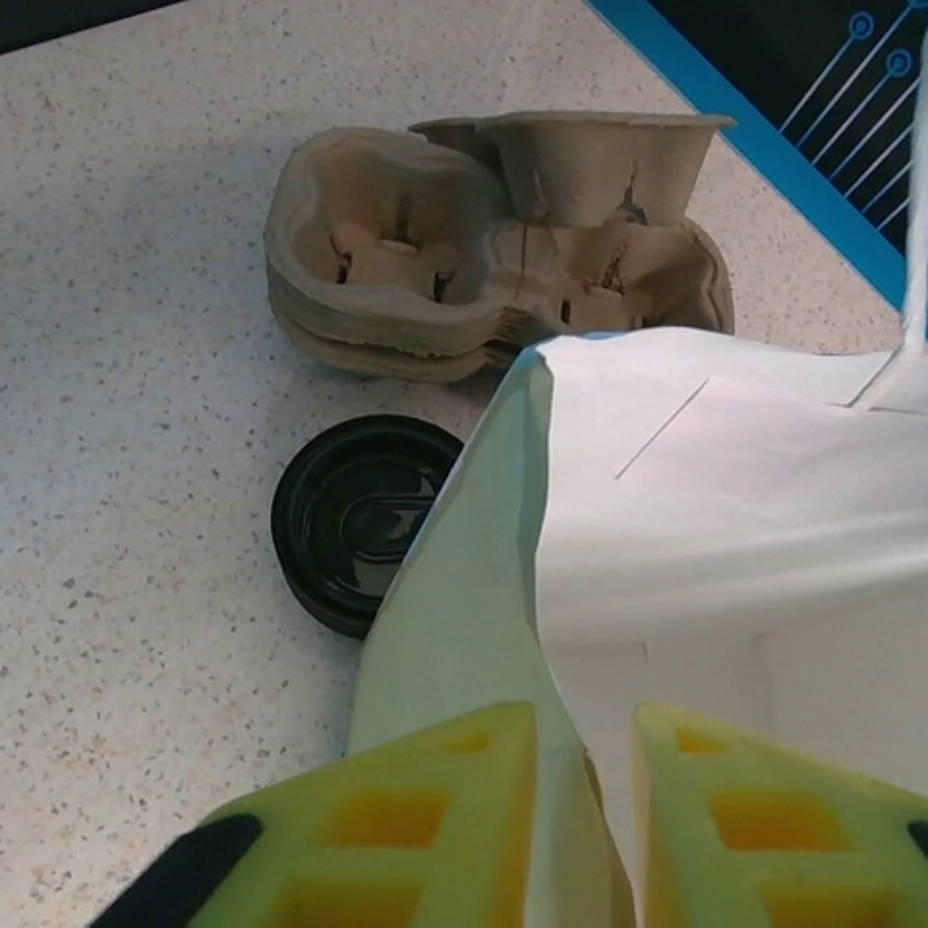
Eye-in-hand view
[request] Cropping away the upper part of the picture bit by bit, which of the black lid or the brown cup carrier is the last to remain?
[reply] the black lid
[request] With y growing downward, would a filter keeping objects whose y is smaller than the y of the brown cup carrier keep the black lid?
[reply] no
